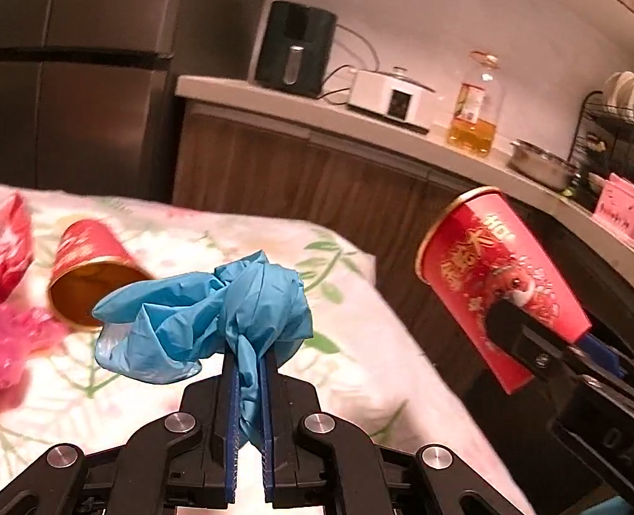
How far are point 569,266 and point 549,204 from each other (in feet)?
0.559

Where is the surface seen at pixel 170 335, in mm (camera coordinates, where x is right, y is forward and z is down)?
(-42, 104, 23)

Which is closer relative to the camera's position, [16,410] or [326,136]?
[16,410]

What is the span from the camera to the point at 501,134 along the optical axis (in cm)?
128.5

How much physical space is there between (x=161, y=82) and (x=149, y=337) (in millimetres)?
821

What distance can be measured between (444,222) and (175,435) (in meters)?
0.144

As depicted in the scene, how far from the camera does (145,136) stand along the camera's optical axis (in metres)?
0.761

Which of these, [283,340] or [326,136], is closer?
[283,340]

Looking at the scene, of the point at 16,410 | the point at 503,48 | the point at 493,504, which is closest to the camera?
the point at 493,504

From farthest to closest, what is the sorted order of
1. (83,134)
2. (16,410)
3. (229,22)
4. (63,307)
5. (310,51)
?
(310,51)
(229,22)
(83,134)
(63,307)
(16,410)

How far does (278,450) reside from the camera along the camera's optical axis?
74mm

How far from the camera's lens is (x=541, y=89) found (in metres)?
1.191

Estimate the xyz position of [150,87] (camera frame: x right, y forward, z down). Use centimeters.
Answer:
(-35.0, 71.0, -37.6)

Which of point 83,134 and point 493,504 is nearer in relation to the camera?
point 493,504

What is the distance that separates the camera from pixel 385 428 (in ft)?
0.824

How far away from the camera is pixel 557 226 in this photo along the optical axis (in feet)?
2.593

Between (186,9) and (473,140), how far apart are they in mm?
911

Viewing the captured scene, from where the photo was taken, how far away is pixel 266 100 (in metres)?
0.815

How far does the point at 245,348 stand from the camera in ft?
0.340

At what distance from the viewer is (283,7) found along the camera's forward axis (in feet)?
3.250

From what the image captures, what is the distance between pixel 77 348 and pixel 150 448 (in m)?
0.195

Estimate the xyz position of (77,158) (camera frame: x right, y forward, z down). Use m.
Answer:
(-0.591, 0.787, -0.254)

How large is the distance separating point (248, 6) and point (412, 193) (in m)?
0.827
